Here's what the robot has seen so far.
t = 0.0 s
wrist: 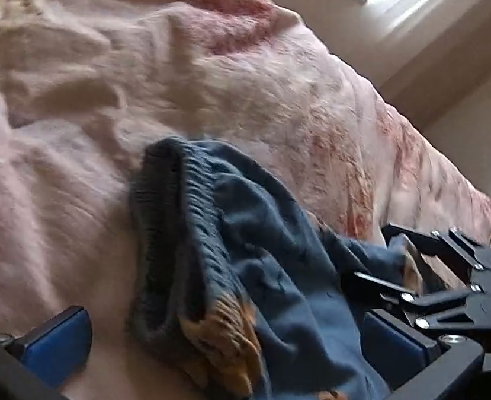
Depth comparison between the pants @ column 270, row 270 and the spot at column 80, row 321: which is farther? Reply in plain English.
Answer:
Of the two, the pants @ column 270, row 270 and the spot at column 80, row 321, the farther is the pants @ column 270, row 270.
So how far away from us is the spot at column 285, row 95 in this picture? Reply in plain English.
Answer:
From where the picture was taken, the spot at column 285, row 95 is about 12.5 inches away.
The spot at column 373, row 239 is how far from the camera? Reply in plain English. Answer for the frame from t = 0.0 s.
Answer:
The range from the camera to the spot at column 373, row 239 is 12.8 inches.
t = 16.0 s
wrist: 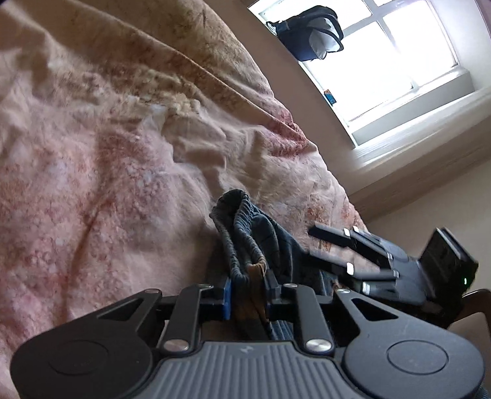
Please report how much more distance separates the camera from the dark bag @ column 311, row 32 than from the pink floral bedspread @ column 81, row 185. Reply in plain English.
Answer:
The depth gap between the pink floral bedspread @ column 81, row 185 and the farther dark bag @ column 311, row 32 is 44.4 inches.
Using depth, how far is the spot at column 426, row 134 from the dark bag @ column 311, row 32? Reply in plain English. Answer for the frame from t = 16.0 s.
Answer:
The spot at column 426, row 134 and the dark bag @ column 311, row 32 sit about 41.6 inches from each other.
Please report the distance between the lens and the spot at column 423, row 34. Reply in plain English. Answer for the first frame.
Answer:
The camera sees the spot at column 423, row 34 at a depth of 61.9 inches.
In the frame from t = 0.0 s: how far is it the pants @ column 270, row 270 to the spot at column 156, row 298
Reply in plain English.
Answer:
Measured in 3D, the distance from the pants @ column 270, row 270 to the spot at column 156, row 298 is 1.9 inches.
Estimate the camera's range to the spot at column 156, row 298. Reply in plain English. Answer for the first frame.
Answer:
Along the camera's viewing axis, the spot at column 156, row 298 is 6.1 inches out.
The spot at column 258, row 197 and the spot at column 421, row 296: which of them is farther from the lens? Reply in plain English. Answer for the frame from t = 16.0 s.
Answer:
Of the spot at column 258, row 197 and the spot at column 421, row 296, the more remote from the camera is the spot at column 258, row 197.
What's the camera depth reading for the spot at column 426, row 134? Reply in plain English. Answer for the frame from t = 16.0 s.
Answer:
The spot at column 426, row 134 has a depth from the camera of 52.6 inches.
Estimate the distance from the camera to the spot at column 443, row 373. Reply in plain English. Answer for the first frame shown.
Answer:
Relative to the camera, the spot at column 443, row 373 sits at a depth of 3.1 inches.
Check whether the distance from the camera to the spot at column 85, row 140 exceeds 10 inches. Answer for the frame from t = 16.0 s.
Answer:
no
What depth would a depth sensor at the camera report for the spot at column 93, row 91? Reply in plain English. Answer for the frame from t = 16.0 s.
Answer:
Measured from the camera, the spot at column 93, row 91 is 5.9 inches away.
